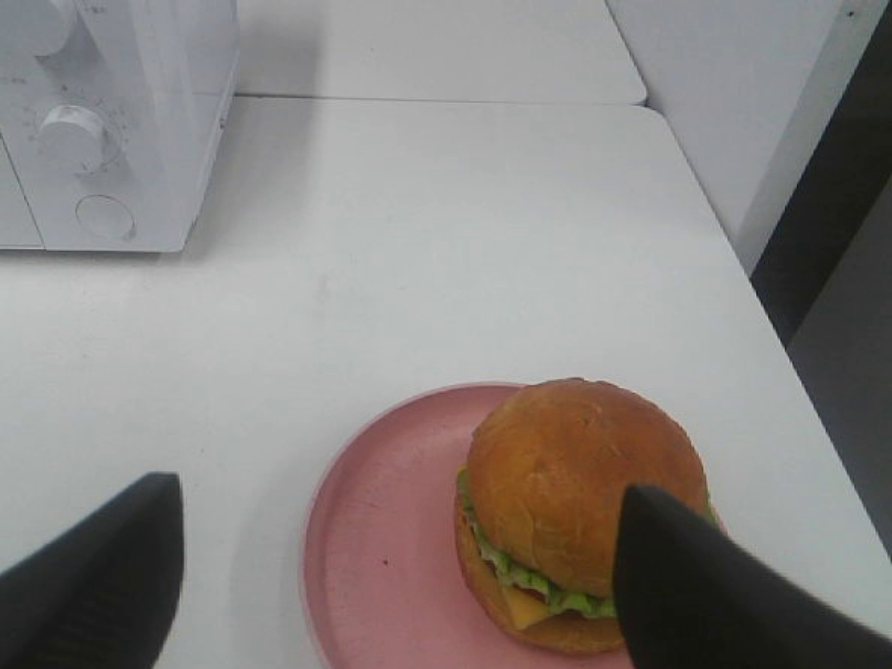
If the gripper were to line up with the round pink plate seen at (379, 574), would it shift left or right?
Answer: Left.
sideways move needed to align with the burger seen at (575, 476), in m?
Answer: 0.070 m to the right.
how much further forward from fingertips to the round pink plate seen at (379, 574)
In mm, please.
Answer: About 203 mm.
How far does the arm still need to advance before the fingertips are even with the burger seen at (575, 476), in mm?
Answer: About 160 mm.
